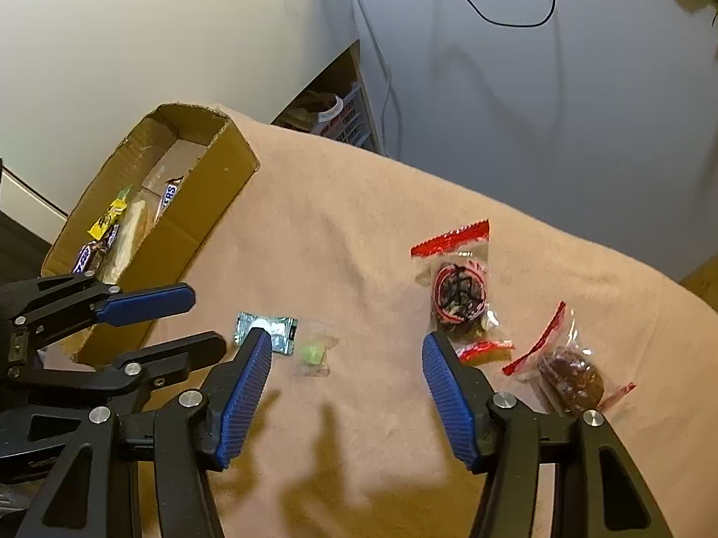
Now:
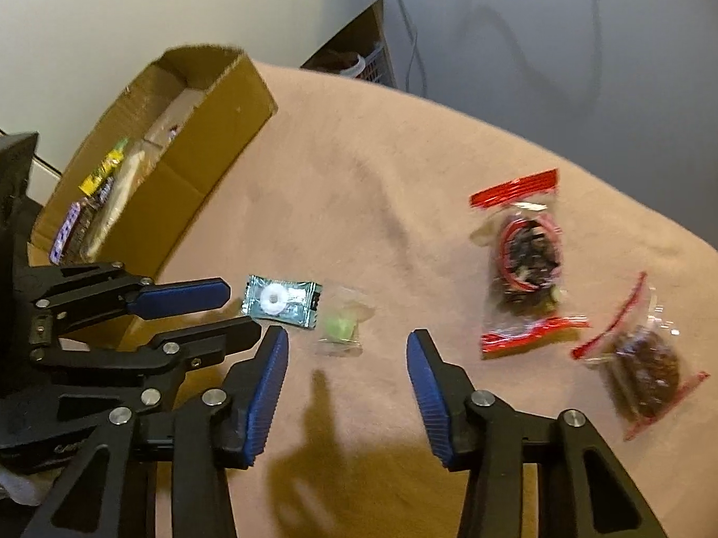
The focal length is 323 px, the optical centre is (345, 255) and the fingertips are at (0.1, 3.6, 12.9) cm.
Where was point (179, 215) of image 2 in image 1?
[178, 260]
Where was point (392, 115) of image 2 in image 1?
[356, 174]
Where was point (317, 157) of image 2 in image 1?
[293, 212]
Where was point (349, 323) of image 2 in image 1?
[319, 350]
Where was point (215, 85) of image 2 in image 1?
[206, 150]
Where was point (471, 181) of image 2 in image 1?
[419, 232]
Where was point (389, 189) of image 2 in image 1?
[350, 241]
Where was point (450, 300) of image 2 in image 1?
[398, 330]
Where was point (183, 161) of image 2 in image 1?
[181, 215]
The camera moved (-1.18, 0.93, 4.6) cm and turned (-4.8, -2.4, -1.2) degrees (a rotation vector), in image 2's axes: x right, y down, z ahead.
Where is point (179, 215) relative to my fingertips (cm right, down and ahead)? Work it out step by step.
In image 1: (178, 260)
Lens distortion: too large to triangulate
Depth ≈ 21.4 cm
Right of the camera ≈ -12.2 cm
Down from the camera ≈ -2.9 cm
From the fingertips = (right, down, depth) - fingertips = (-12.2, -2.9, 21.4) - (0.1, 3.6, 12.9) = (-12.3, -6.5, 8.5) cm
If I closed now, would that point be between the fingertips? no
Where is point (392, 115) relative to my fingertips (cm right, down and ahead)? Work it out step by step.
In image 1: (356, 174)
Lens distortion: too large to triangulate
Depth ≈ 21.2 cm
Right of the camera ≈ 3.3 cm
Down from the camera ≈ -9.9 cm
From the fingertips = (right, down, depth) - fingertips = (3.3, -9.9, 21.2) - (0.1, 3.6, 12.9) = (3.2, -13.5, 8.3) cm
If I closed now, would that point be between the fingertips? no
